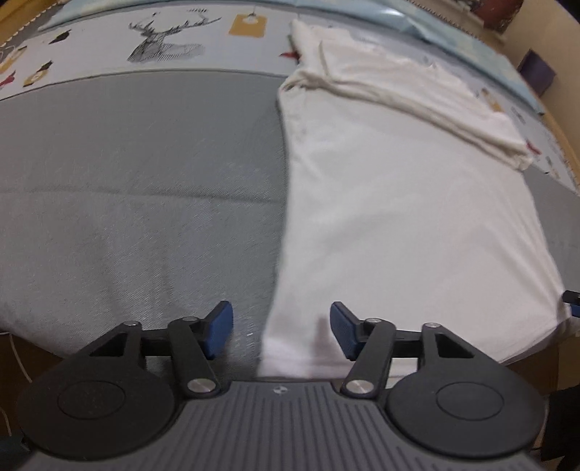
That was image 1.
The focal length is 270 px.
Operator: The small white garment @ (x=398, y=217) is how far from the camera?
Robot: 246 mm
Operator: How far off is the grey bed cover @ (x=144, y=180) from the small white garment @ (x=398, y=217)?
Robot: 240 mm
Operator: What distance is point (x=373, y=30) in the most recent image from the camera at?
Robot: 476 mm
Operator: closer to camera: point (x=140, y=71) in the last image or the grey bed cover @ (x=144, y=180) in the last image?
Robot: The grey bed cover @ (x=144, y=180) in the last image
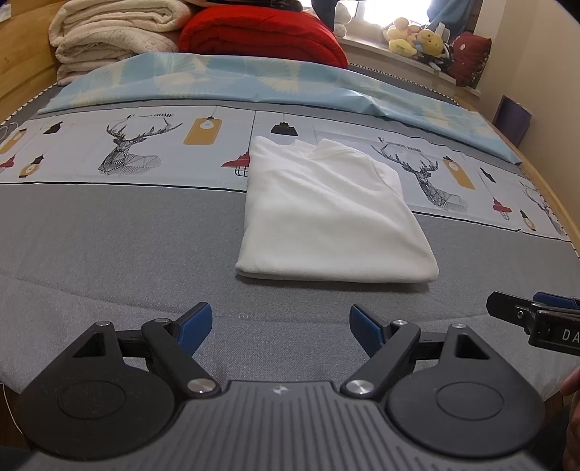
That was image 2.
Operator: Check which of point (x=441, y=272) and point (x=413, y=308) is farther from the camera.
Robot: Point (x=441, y=272)
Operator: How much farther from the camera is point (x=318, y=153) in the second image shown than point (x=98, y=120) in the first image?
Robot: 207 mm
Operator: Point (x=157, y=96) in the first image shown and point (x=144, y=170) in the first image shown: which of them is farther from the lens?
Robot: Point (x=157, y=96) in the first image shown
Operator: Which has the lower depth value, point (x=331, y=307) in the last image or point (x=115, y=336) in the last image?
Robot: Point (x=115, y=336) in the last image
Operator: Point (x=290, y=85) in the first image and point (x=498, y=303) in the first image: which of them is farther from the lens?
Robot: Point (x=290, y=85) in the first image
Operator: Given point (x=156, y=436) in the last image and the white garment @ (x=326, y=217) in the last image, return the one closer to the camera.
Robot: Point (x=156, y=436) in the last image
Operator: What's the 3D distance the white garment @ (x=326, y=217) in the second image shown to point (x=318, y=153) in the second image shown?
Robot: 170 mm
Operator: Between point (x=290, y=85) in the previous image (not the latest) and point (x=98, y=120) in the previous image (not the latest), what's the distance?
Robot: 240 mm
